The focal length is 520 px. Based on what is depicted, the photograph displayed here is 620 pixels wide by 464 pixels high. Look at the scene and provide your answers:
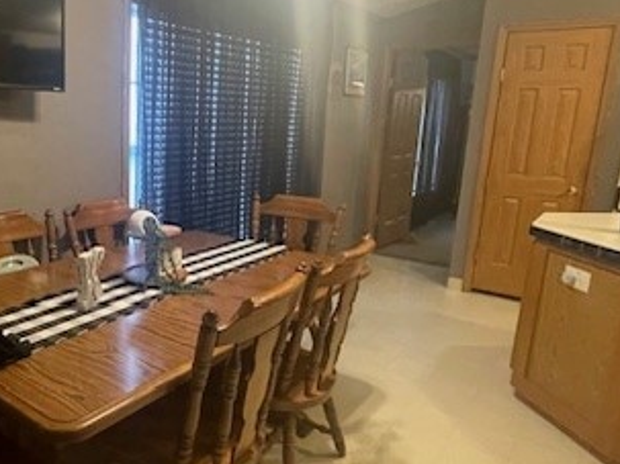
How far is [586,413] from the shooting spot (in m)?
2.57

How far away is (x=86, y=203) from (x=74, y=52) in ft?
2.51

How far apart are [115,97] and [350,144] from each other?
9.47 ft

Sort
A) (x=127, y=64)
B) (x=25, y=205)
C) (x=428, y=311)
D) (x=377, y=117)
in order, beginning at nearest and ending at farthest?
(x=25, y=205) < (x=127, y=64) < (x=428, y=311) < (x=377, y=117)

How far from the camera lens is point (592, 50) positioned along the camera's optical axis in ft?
13.7

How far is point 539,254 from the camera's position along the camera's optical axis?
2.80m

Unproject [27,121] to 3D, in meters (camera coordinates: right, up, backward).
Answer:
(-1.33, 0.52, -2.19)

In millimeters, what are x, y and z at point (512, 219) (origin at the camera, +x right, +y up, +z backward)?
(1449, 102, -4507)

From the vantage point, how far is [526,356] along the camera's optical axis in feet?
9.47

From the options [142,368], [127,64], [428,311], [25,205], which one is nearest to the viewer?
[142,368]

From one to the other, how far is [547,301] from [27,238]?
238cm

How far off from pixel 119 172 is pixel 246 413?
1.80m

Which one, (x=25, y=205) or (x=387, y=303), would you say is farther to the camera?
(x=387, y=303)

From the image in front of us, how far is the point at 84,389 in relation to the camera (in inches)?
44.5

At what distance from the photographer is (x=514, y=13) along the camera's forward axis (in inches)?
170

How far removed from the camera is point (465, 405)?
283cm

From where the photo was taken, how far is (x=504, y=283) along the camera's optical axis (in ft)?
15.0

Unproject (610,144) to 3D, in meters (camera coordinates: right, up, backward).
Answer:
(1.97, 0.62, -4.23)

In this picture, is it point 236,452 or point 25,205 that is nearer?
point 236,452

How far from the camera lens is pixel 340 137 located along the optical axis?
4.95 metres

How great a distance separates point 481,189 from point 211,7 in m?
2.57

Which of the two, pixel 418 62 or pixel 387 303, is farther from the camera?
pixel 418 62

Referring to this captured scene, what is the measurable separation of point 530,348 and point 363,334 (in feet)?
3.29
